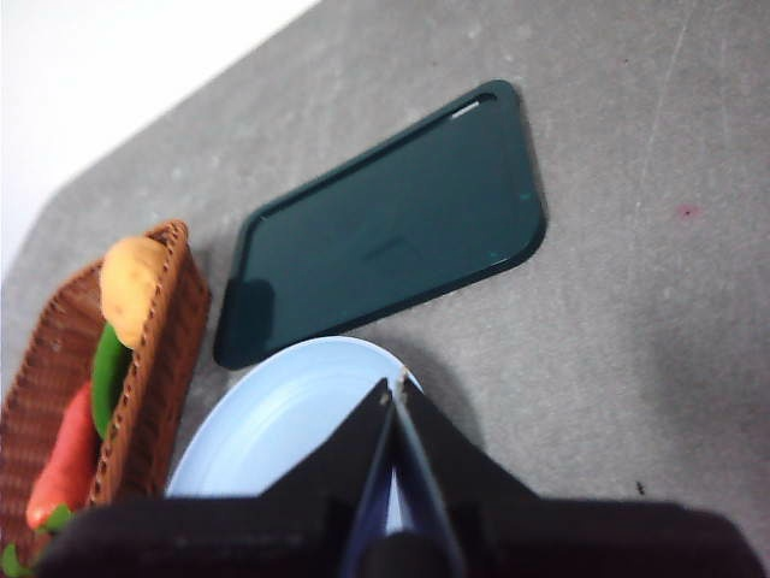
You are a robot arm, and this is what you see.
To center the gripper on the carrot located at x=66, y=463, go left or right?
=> Left.
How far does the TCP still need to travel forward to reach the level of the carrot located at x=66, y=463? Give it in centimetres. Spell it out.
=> Twenty-two centimetres.
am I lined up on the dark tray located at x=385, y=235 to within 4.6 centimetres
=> Yes.
